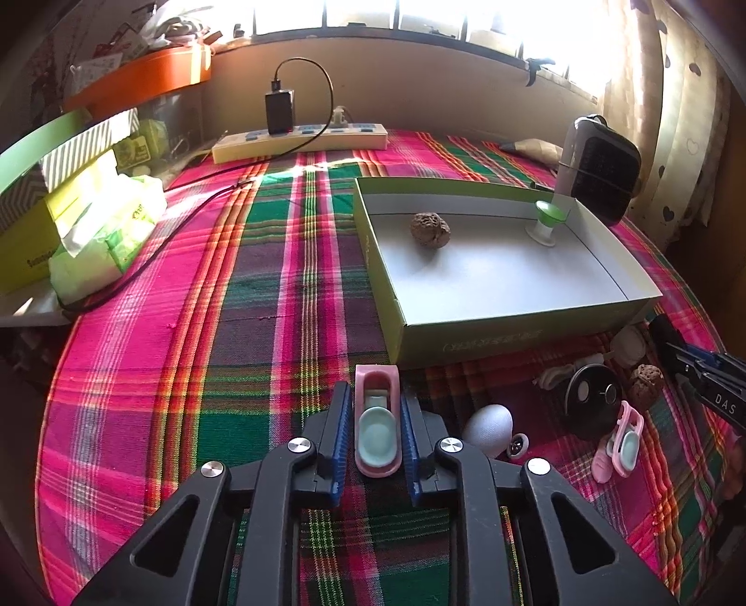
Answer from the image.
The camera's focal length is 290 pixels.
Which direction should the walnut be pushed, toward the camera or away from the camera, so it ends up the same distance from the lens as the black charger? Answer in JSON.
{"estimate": "away from the camera"}
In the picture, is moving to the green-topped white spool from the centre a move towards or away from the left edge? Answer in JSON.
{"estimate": "away from"}
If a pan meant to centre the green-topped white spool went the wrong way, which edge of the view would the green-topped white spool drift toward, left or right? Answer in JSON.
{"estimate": "right"}
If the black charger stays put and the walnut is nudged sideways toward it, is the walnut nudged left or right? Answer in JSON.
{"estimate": "left"}
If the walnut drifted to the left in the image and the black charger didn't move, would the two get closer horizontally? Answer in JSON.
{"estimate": "yes"}
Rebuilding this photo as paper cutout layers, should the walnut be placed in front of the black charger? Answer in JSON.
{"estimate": "yes"}
